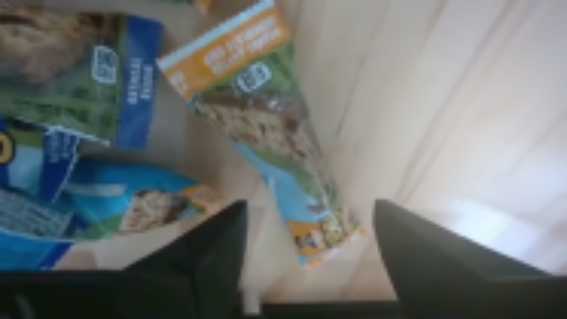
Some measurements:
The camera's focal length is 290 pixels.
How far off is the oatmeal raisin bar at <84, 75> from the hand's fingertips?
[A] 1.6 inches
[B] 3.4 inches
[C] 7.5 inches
[B]

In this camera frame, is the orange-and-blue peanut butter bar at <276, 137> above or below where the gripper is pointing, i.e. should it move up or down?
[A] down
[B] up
[B]

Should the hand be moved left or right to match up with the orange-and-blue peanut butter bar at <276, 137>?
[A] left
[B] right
[A]

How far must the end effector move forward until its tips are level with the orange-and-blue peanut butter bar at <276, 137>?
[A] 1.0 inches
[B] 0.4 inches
[B]

